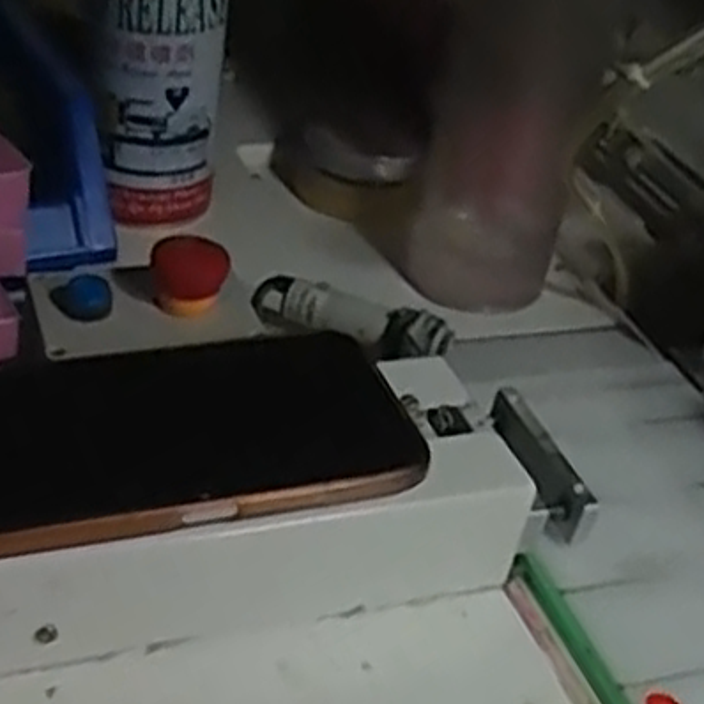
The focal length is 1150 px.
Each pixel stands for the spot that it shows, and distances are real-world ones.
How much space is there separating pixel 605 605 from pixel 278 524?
0.116 m

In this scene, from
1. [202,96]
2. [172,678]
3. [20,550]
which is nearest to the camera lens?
[20,550]

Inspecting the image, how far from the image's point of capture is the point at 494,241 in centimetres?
54.1

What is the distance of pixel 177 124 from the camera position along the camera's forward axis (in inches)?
20.25

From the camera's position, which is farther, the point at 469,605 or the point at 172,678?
the point at 469,605

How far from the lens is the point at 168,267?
0.422 m

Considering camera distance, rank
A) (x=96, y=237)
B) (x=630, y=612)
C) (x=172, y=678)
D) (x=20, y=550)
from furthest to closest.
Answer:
1. (x=96, y=237)
2. (x=630, y=612)
3. (x=172, y=678)
4. (x=20, y=550)

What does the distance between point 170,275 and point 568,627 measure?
186 mm

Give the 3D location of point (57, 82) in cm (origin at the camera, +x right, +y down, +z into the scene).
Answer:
(-12.5, -11.4, 48.5)

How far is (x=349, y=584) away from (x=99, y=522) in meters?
0.090

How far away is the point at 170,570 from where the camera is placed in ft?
1.065

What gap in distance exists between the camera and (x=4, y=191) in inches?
14.90

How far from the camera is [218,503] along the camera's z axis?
0.318 m

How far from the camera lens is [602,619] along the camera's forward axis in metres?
0.371

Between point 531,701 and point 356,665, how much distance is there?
54 mm

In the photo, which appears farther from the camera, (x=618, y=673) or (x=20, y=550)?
(x=618, y=673)

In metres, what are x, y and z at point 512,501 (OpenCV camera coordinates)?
(0.049, 0.046, 0.361)

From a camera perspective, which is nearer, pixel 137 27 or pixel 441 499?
pixel 441 499

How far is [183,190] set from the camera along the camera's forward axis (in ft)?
1.771

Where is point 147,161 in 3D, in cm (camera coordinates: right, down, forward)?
(-9.3, -8.7, 52.6)

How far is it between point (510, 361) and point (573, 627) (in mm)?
142

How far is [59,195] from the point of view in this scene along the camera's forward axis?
46.2cm

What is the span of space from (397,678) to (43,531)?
0.390 ft
